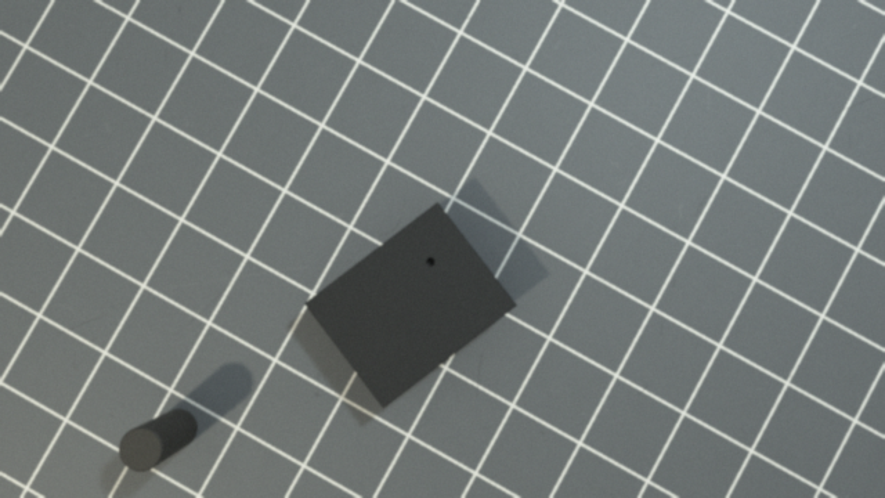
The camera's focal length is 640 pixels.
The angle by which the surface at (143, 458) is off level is 0 degrees.
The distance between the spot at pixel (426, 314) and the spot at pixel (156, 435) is 12.5cm.
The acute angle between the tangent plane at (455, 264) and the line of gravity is 90 degrees.
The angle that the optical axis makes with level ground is 87 degrees.
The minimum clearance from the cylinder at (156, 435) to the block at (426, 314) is 7.9cm.
